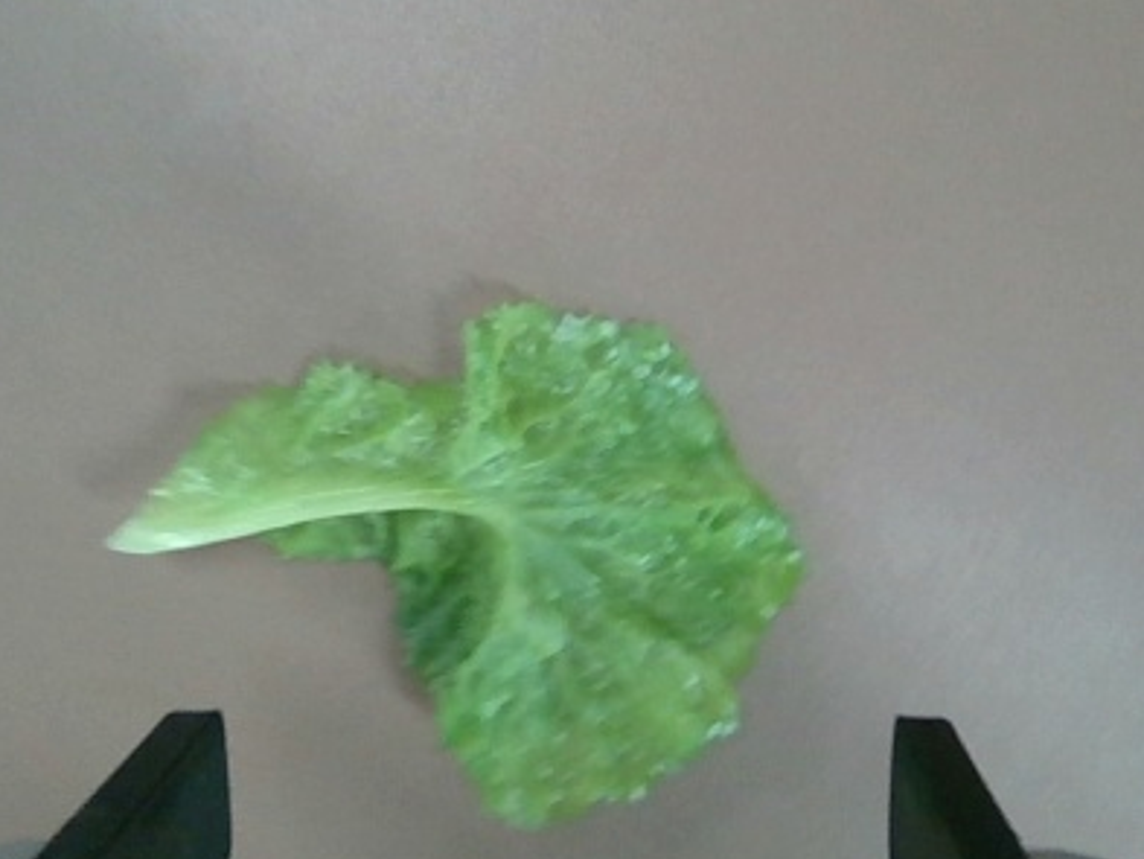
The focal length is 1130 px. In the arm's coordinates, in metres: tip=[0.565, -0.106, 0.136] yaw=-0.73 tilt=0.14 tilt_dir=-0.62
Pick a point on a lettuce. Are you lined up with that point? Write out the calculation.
Lettuce: pixel (577, 543)
Spot straight below the gripper: (520, 556)
Error right in the image ≈ 0.015 m
Error up in the image ≈ 0.001 m
Image right, in the arm's axes = (cos(yaw), sin(yaw)) = (cos(-0.73), sin(-0.73)) = (0.745, -0.667)
Image up, in the arm's axes = (-sin(yaw), cos(yaw)) = (0.667, 0.745)
Move = error right × image right + error up × image up = 0.015 × (0.745, -0.667) + 0.001 × (0.667, 0.745) = (0.012, -0.009) m
New position = tip + move = (0.565, -0.106) + (0.012, -0.009) = (0.577, -0.115) m
Distance to move = √(0.012² + (-0.009)²) = 0.015 m
Lined up (within 0.02 m)? 0.015 < 0.02, so yes
